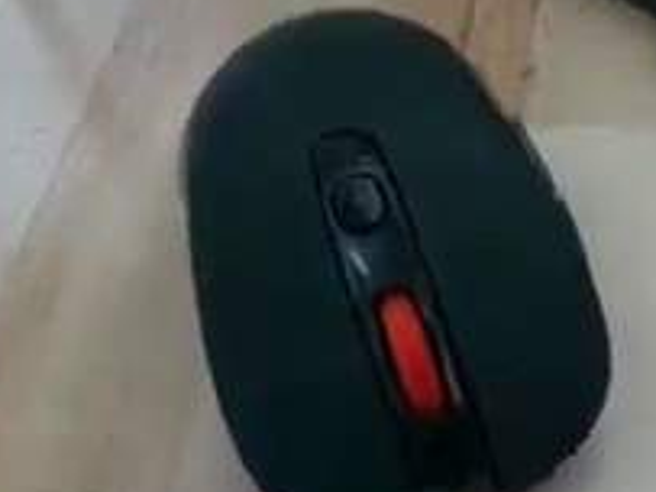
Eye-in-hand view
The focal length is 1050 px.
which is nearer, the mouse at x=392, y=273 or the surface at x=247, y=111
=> the mouse at x=392, y=273
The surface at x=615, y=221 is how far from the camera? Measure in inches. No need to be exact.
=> 8 in
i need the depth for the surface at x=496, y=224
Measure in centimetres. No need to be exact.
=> 16 cm
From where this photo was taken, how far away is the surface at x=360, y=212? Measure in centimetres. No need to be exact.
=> 16 cm
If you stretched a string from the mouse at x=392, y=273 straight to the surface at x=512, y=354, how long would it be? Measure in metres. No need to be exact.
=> 0.02 m
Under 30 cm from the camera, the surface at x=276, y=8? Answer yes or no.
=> yes
